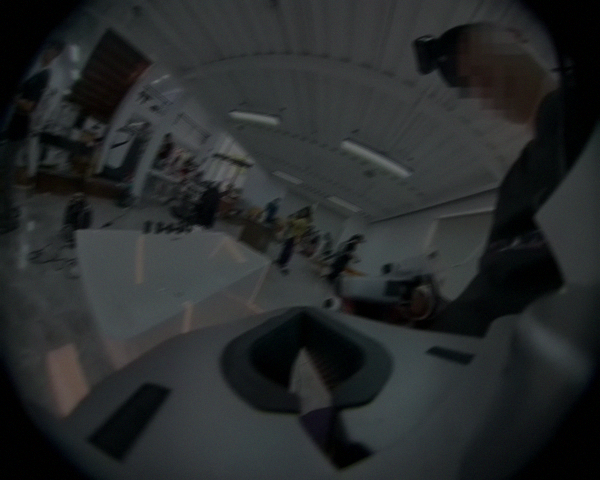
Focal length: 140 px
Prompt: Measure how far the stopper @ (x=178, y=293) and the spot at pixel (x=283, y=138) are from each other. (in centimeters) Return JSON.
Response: {"value_cm": 334}

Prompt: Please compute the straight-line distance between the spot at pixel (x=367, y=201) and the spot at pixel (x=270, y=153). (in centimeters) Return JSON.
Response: {"value_cm": 355}

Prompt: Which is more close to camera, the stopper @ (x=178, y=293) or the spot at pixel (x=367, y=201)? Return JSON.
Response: {"value": "stopper @ (x=178, y=293)"}

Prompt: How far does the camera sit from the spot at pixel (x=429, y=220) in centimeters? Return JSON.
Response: {"value_cm": 237}

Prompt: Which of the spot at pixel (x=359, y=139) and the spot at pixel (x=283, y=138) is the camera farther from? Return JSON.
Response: {"value": "spot at pixel (x=283, y=138)"}

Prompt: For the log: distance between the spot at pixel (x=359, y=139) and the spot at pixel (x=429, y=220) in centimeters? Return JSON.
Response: {"value_cm": 214}

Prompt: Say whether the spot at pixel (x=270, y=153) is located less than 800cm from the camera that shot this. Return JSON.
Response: {"value": true}

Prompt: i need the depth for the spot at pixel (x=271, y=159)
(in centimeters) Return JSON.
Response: {"value_cm": 459}

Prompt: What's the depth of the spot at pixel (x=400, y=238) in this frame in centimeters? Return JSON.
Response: {"value_cm": 308}

